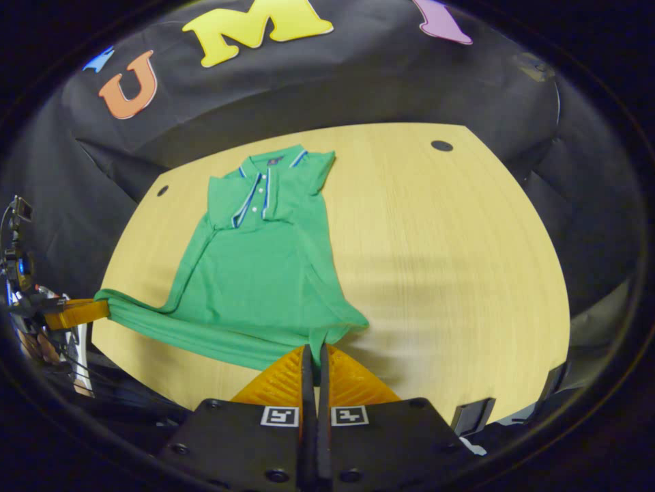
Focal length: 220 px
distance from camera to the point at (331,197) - 37.7 cm
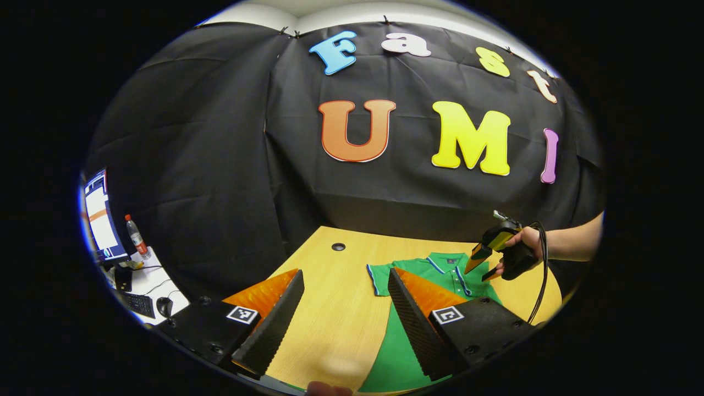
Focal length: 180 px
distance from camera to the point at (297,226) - 81.2 cm
